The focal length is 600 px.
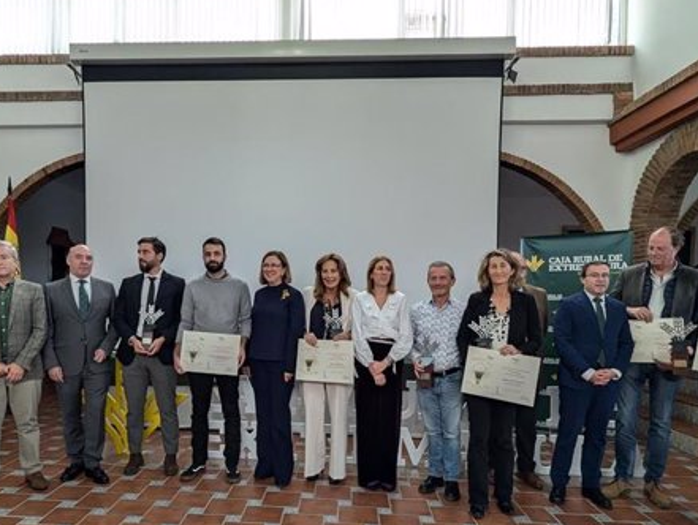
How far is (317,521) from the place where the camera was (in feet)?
10.5

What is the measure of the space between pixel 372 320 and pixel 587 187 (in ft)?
14.6

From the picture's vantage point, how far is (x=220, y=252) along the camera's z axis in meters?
3.85

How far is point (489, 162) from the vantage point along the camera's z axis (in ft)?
20.4

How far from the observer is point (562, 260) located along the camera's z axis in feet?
17.2

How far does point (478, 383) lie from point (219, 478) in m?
1.85

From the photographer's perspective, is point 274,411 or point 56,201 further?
point 56,201

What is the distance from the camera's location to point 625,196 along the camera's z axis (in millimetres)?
7087

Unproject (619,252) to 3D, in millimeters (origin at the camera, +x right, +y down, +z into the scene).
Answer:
(2162, -65, 5085)

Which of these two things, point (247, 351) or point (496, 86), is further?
point (496, 86)

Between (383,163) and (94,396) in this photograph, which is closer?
(94,396)

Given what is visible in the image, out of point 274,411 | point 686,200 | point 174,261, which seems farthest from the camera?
point 686,200

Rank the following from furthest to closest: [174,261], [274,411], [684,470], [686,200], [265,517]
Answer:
[686,200], [174,261], [684,470], [274,411], [265,517]

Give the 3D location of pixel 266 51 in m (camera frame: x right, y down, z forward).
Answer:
(-0.84, -2.09, 6.15)

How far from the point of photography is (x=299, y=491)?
371cm

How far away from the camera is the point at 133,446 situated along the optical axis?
3.94 m

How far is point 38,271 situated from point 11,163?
3430mm

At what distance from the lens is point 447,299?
373 cm

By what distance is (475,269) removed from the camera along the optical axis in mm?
6196

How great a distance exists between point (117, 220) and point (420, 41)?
3.51 metres

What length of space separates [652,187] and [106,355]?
560 centimetres

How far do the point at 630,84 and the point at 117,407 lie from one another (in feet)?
21.1

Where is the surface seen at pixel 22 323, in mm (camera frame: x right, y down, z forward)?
(-1953, 362, 3417)
